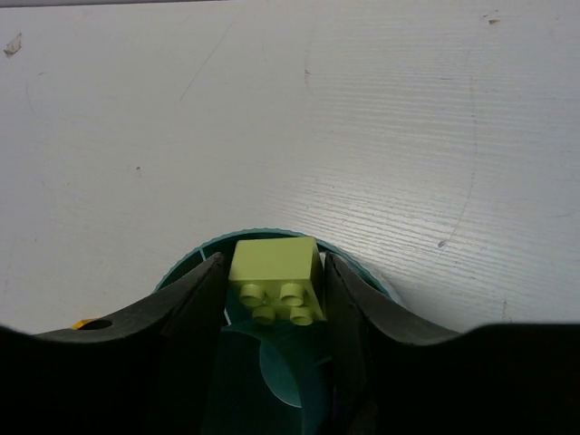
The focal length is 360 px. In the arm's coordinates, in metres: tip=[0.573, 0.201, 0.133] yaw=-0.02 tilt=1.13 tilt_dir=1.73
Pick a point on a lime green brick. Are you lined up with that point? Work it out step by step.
Lime green brick: at (275, 272)
Where the gripper would land, going straight down: (275, 262)
Gap right in the picture ≈ 0.007 m
Gap up in the picture ≈ -0.005 m
Picture right, in the arm's axes = (cos(yaw), sin(yaw)) = (cos(-0.02), sin(-0.02)) = (1.000, -0.020)
Picture up, in the arm's axes = (-sin(yaw), cos(yaw)) = (0.020, 1.000)
Move = gap right * picture right + gap up * picture up = 0.007 * (1.000, -0.020) + (-0.005) * (0.020, 1.000) = (0.007, -0.005) m
Goal = tip + move = (0.573, 0.201) + (0.007, -0.005) = (0.580, 0.196) m
Length of the move = sqrt(0.007^2 + (-0.005)^2) = 0.009 m
Lined up (within 0.02 m)? 0.009 < 0.02, so yes
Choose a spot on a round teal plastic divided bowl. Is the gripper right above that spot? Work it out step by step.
Round teal plastic divided bowl: at (270, 387)
Where the gripper would land, going straight down: (275, 262)
Gap right in the picture ≈ -0.033 m
Gap up in the picture ≈ -0.068 m
Picture right, in the arm's axes = (cos(yaw), sin(yaw)) = (cos(-0.02), sin(-0.02)) = (1.000, -0.020)
Picture up, in the arm's axes = (-sin(yaw), cos(yaw)) = (0.020, 1.000)
Move = gap right * picture right + gap up * picture up = -0.033 * (1.000, -0.020) + (-0.068) * (0.020, 1.000) = (-0.034, -0.067) m
Goal = tip + move = (0.573, 0.201) + (-0.034, -0.067) = (0.539, 0.134) m
Length of the move = sqrt((-0.034)^2 + (-0.067)^2) = 0.075 m
Lined up (within 0.02 m)? 0.075 >= 0.02, so no
